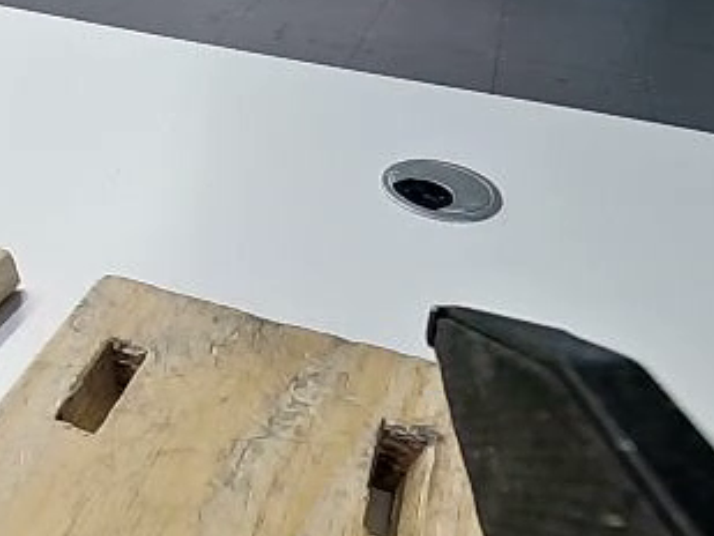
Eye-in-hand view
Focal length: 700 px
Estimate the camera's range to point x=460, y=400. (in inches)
Depth: 3.8 inches.
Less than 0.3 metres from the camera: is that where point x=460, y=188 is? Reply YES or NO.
NO
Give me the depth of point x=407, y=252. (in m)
Its depth is about 0.330 metres.
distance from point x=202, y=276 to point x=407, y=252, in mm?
Close to 96 millimetres.
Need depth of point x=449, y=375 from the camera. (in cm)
Point x=449, y=375 sits about 10.1 centimetres away.
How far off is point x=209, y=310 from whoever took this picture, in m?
Roughly 0.235 metres from the viewpoint.
